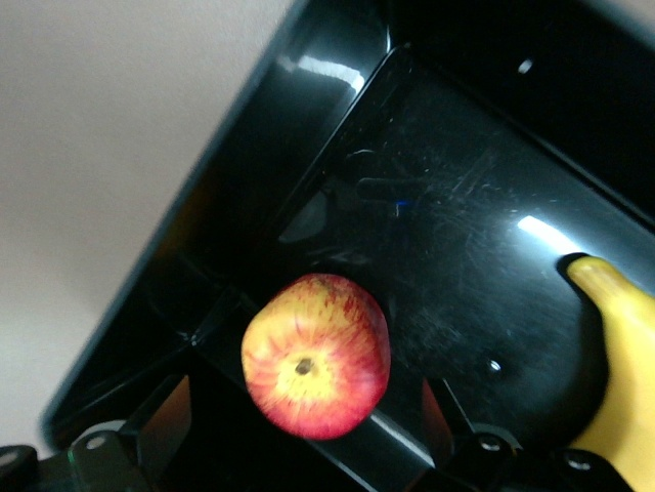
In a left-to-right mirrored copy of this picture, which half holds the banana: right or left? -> Left.
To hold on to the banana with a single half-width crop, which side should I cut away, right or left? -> Left.
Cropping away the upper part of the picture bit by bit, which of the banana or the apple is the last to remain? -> The banana.
